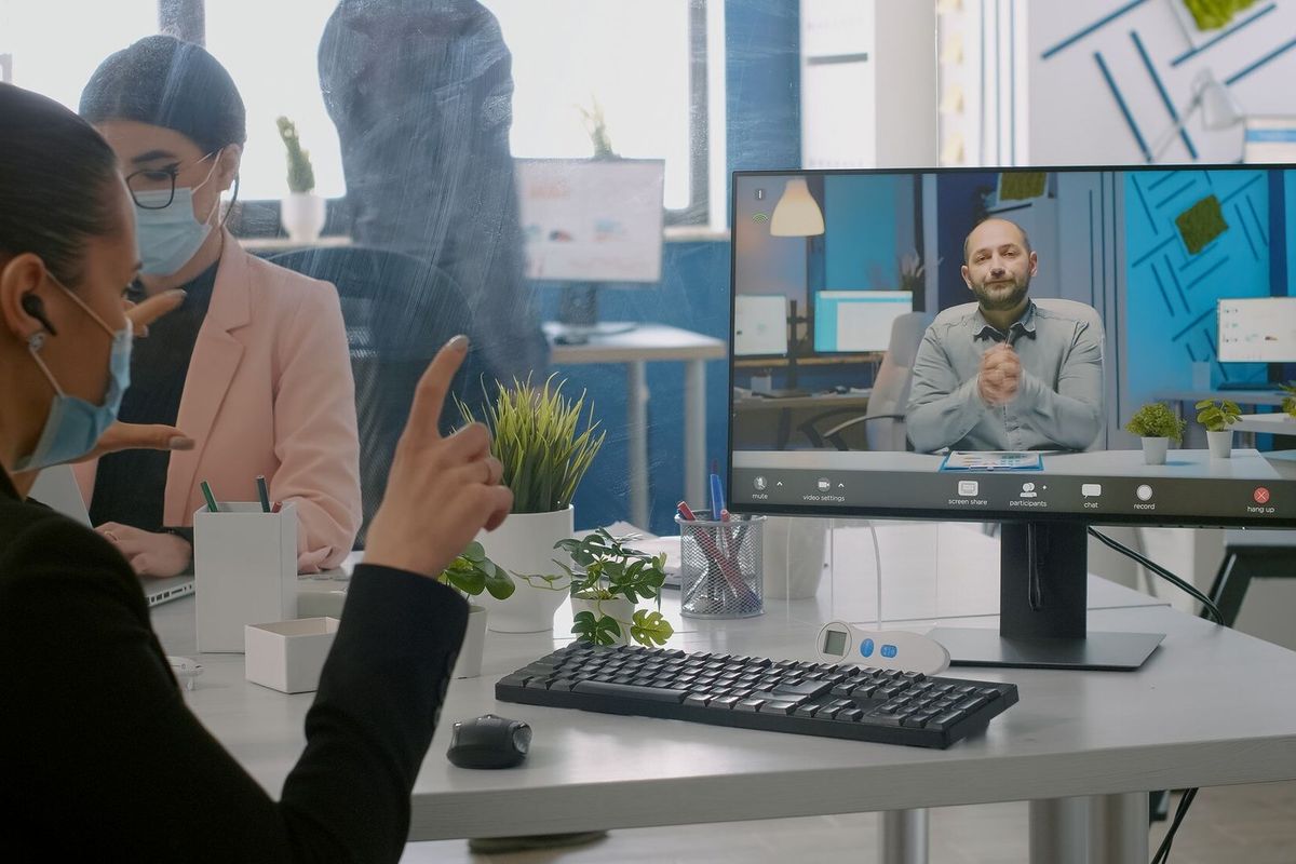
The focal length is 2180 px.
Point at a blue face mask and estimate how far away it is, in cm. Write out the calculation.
Pixel: (78, 413)
Endpoints: (46, 467), (127, 319)
Apparent size = sqrt((127 - 46)^2 + (467 - 319)^2) = 169 px
True size: about 13.7 cm
Depth = focal length * true size / apparent size = 2180 * 13.7 / 169 = 176.7 cm
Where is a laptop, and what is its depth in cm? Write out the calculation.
Pixel: (76, 509)
Endpoints: (38, 474), (176, 597)
Apparent size = sqrt((176 - 38)^2 + (597 - 474)^2) = 185 px
True size: about 23.1 cm
Depth = focal length * true size / apparent size = 2180 * 23.1 / 185 = 272.2 cm
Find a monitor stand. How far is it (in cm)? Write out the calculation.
Pixel: (1044, 608)
Endpoints: (1000, 590), (1151, 651)
Apparent size = sqrt((1151 - 1000)^2 + (651 - 590)^2) = 163 px
True size: about 17.8 cm
Depth = focal length * true size / apparent size = 2180 * 17.8 / 163 = 238.1 cm
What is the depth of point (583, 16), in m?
3.55
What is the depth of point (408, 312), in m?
3.49
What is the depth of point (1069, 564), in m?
2.40
